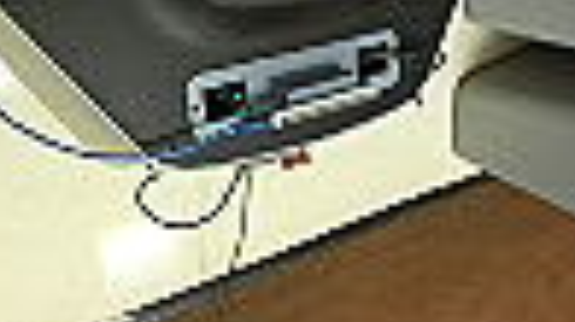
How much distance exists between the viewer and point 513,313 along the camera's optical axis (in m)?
1.653

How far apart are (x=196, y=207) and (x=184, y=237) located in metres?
0.060

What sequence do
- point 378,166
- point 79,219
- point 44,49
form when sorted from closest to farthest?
point 44,49 < point 79,219 < point 378,166

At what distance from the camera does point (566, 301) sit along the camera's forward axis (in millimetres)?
1825

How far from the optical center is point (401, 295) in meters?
1.314

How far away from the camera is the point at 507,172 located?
1.137 metres

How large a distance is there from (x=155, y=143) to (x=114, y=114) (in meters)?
0.040

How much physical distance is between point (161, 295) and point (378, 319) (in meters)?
0.592

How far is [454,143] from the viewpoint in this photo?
48.06 inches

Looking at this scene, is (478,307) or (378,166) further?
(478,307)

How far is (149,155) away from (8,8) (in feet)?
0.482

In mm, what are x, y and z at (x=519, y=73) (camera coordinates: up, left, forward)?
(183, -469, 1148)

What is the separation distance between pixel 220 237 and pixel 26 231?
0.321m

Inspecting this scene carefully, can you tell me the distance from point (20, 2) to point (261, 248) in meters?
0.732

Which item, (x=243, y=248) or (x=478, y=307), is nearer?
(x=243, y=248)

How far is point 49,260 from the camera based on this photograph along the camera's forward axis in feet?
2.452

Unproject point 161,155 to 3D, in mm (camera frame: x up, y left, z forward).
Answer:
(4, 96, 395)

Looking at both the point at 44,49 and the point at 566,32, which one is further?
the point at 566,32

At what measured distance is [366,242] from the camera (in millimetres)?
1179

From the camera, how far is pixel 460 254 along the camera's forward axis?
1398mm

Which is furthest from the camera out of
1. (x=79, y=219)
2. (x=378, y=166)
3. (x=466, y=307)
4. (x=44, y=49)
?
(x=466, y=307)

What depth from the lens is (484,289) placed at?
1515 mm

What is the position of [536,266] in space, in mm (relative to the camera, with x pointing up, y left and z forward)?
(-299, -704, 1645)
